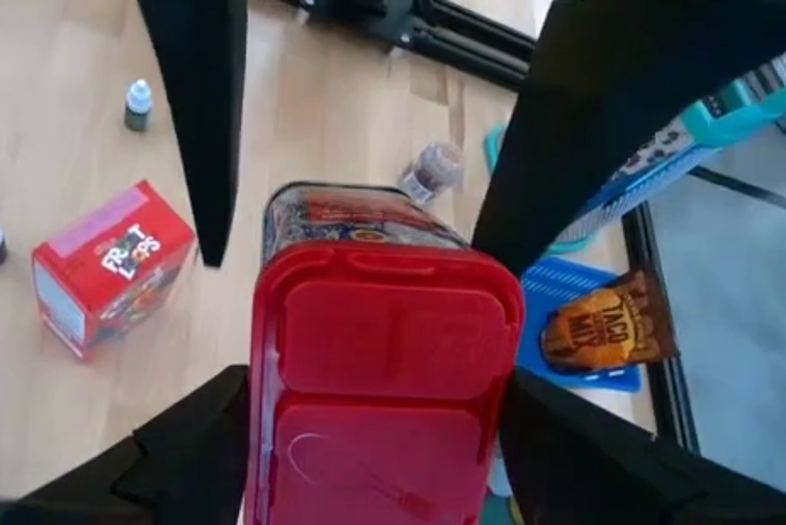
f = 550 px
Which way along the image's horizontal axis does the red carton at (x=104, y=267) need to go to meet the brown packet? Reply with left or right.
Right
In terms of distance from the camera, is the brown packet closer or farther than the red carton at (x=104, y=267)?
Farther
